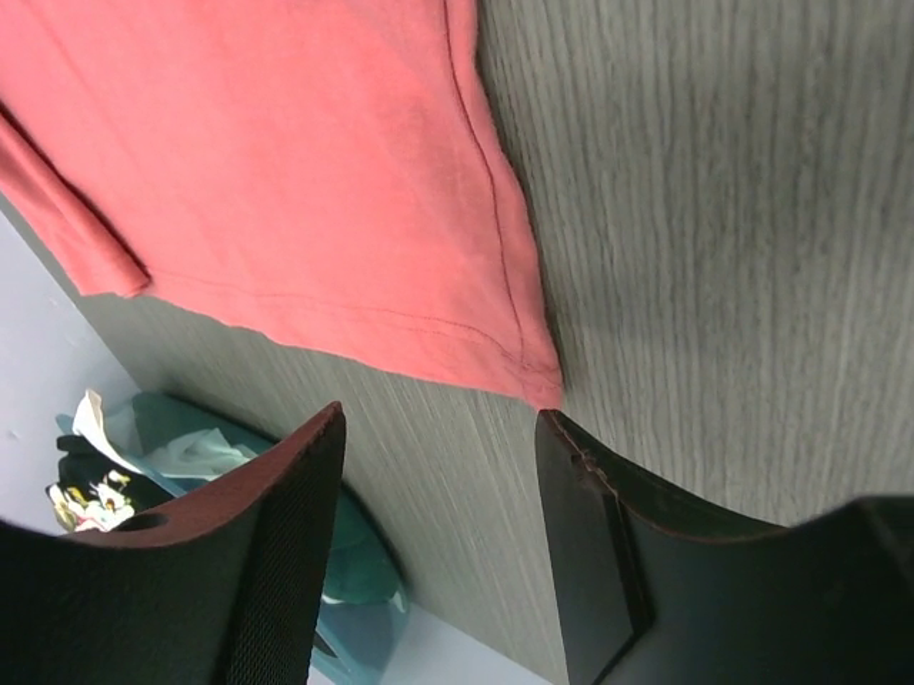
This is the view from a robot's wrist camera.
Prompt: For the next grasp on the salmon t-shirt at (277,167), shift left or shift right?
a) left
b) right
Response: a) left

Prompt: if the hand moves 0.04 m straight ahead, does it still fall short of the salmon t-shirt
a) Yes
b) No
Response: a) Yes

